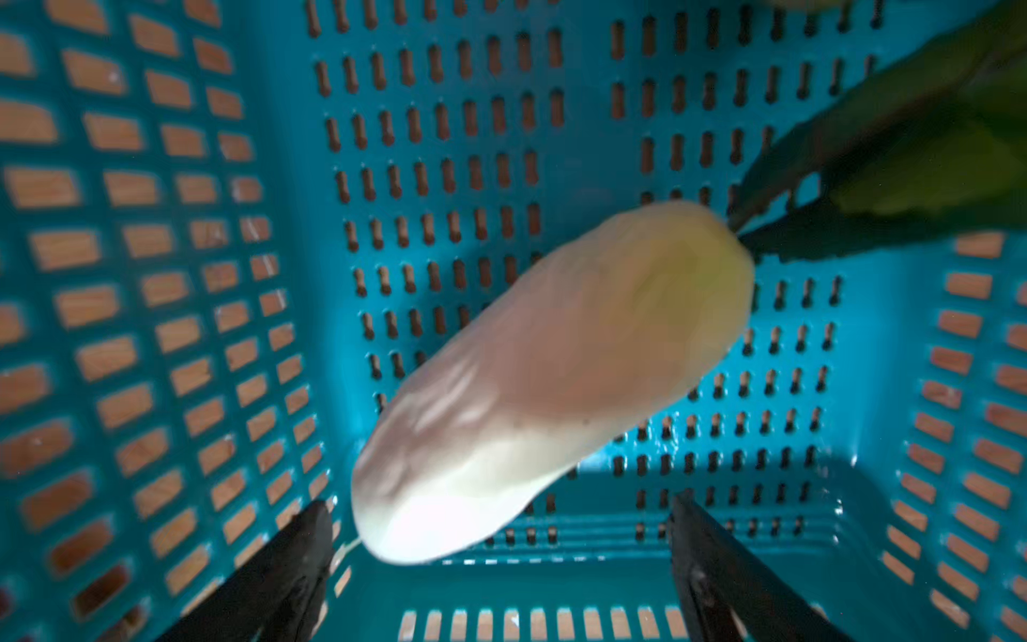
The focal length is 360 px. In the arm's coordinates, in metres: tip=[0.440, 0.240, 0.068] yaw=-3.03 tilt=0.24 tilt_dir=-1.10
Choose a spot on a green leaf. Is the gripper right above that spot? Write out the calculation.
Green leaf: at (904, 101)
Where the gripper would land: (498, 505)
Offset right in the picture: about 0.071 m
Offset up in the picture: about 0.090 m
Picture right, in the arm's axes = (cos(yaw), sin(yaw)) = (cos(-3.03), sin(-3.03)) = (-0.994, -0.111)
Picture up, in the arm's axes = (-sin(yaw), cos(yaw)) = (0.111, -0.994)
Move = offset right * picture right + offset up * picture up = 0.071 * (-0.994, -0.111) + 0.090 * (0.111, -0.994) = (-0.061, -0.097) m
Target = tip + move = (0.440, 0.240) + (-0.061, -0.097) = (0.379, 0.143) m
Length of the move = sqrt((-0.061)^2 + (-0.097)^2) = 0.115 m
Lined up (within 0.02 m)? 0.115 >= 0.02, so no
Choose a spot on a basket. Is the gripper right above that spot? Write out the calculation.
Basket: at (290, 177)
Where the gripper would land: (498, 505)
Offset right in the picture: about -0.071 m
Offset up in the picture: about 0.082 m
Picture right, in the arm's axes = (cos(yaw), sin(yaw)) = (cos(-3.03), sin(-3.03)) = (-0.994, -0.111)
Picture up, in the arm's axes = (-sin(yaw), cos(yaw)) = (0.111, -0.994)
Move = offset right * picture right + offset up * picture up = -0.071 * (-0.994, -0.111) + 0.082 * (0.111, -0.994) = (0.080, -0.074) m
Target = tip + move = (0.440, 0.240) + (0.080, -0.074) = (0.520, 0.166) m
Length of the move = sqrt(0.080^2 + (-0.074)^2) = 0.109 m
Lined up (within 0.02 m)? 0.109 >= 0.02, so no
